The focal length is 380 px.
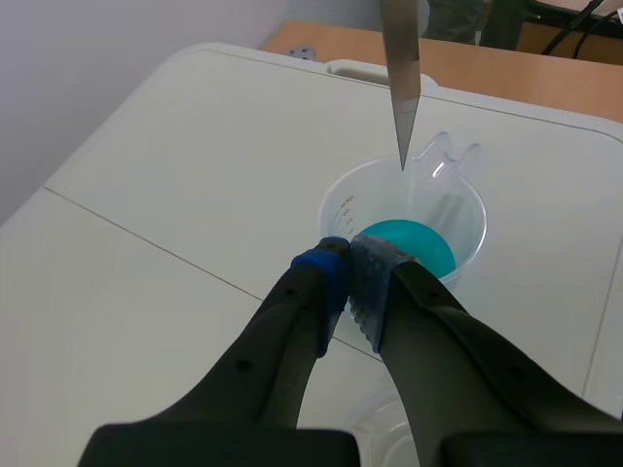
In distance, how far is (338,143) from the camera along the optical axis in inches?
14.74

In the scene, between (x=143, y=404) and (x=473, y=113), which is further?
(x=473, y=113)

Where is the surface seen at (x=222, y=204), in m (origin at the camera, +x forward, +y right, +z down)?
(0.363, -0.087, -0.034)

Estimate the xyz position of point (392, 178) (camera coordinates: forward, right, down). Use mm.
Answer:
(257, 53, -42)

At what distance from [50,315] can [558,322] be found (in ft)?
1.337

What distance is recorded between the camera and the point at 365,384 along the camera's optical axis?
0.849 ft

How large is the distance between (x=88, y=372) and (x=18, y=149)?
14.50 inches

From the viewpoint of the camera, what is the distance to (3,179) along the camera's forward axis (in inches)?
19.78

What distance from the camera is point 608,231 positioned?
279mm

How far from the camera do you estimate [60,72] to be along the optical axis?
19.70 inches

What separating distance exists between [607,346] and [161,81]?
53.0 centimetres

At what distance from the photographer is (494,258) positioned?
11.24 inches

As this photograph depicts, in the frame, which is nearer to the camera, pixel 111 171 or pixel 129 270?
pixel 129 270

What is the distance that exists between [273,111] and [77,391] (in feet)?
1.044

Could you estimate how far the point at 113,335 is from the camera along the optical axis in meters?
0.316

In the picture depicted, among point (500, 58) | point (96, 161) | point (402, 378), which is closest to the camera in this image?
point (402, 378)

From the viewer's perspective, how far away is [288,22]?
32.66 inches
